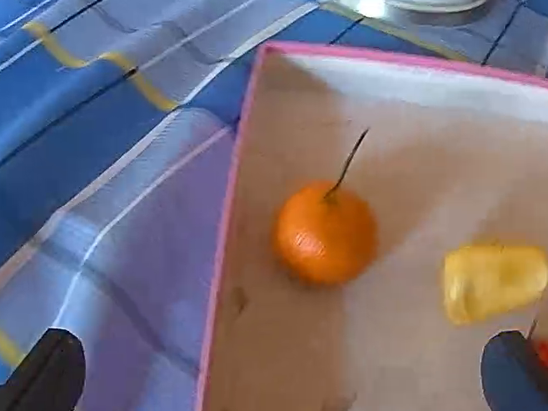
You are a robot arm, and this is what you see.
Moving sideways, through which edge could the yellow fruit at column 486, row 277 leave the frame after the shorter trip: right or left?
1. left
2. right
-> 2
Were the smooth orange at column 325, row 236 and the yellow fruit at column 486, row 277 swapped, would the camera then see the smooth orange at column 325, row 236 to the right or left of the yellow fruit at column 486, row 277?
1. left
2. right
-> 2
